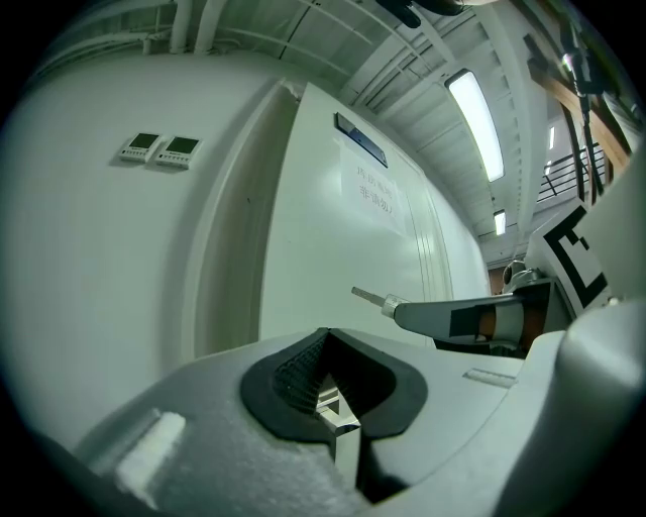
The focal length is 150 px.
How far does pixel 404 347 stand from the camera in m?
0.07

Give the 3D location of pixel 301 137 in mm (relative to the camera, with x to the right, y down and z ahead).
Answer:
(-55, -268, 294)

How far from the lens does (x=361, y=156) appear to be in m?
0.44

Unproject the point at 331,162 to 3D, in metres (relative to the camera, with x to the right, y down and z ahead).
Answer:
(0.015, -0.226, 0.334)

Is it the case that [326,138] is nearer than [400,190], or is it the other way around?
[326,138]

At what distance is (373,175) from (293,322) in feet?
1.57

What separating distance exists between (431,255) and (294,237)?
662 mm

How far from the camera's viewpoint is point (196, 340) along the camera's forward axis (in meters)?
0.16

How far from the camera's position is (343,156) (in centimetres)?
37.3

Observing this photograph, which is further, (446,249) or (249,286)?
(446,249)

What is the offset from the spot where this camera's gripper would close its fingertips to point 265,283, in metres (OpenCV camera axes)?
(-0.085, -0.017, 0.079)

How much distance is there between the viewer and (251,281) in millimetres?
235

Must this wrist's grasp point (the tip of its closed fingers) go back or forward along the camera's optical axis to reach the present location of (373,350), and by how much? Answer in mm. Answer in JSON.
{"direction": "back", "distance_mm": 40}

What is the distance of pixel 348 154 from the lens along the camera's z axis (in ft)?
1.28

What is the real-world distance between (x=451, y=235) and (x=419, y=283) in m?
0.95

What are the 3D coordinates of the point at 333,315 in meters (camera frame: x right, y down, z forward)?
(0.014, 0.099, 0.241)

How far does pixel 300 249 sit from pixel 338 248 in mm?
81

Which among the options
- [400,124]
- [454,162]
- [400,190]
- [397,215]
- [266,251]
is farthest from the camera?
[454,162]

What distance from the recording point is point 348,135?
42.3 cm

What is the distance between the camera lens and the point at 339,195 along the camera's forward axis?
32.1cm

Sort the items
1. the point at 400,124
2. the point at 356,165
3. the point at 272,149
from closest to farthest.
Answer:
the point at 272,149
the point at 356,165
the point at 400,124

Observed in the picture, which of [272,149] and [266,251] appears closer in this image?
[266,251]

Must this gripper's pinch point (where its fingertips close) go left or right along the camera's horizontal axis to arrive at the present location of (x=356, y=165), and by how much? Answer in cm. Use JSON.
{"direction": "right", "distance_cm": 8.4}

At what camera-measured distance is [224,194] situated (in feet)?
0.77

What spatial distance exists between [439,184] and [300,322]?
1.94m

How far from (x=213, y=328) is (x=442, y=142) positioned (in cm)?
189.5

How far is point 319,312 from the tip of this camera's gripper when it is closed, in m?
0.12
